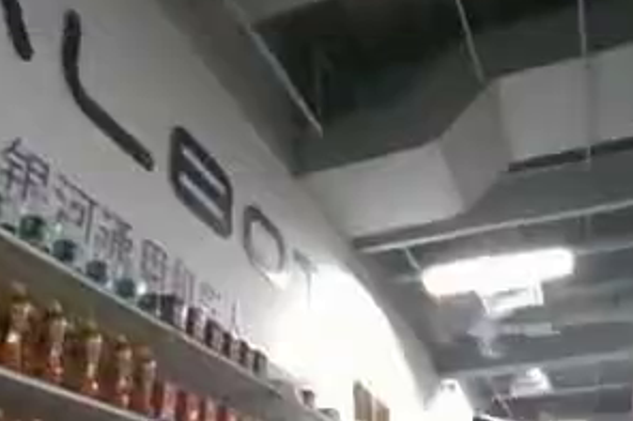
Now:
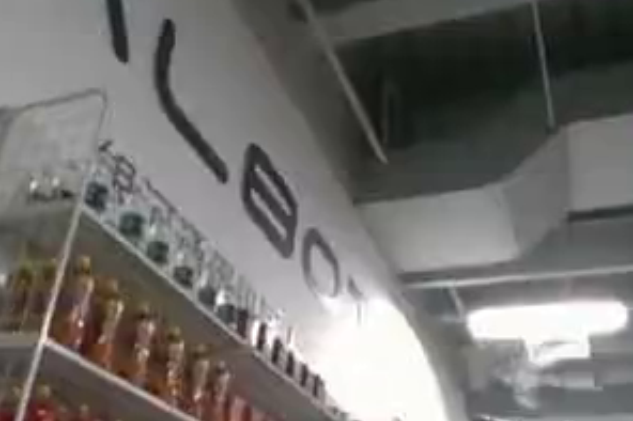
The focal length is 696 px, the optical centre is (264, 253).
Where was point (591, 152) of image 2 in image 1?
[523, 104]
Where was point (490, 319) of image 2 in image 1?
[445, 275]
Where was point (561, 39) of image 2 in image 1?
out of view
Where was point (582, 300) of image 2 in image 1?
[532, 248]
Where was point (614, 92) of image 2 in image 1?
[541, 42]
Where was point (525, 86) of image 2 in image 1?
[453, 45]
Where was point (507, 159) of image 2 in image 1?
[442, 118]
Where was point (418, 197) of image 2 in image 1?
[358, 164]
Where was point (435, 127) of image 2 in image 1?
[369, 92]
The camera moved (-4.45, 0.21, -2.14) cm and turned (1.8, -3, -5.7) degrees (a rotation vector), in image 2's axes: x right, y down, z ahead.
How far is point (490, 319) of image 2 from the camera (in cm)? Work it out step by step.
In image 1: (445, 275)
Lens distortion: small
Corrected for the turn = (445, 275) rotated by (-1.8, 3, 5.7) degrees = (481, 317)
Shift in x = 481 - 490 = -9 px, too small to triangulate
Estimated depth: about 232.5 cm
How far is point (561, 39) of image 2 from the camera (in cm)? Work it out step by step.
In image 1: out of view, so can't triangulate
Estimated depth: about 161.1 cm
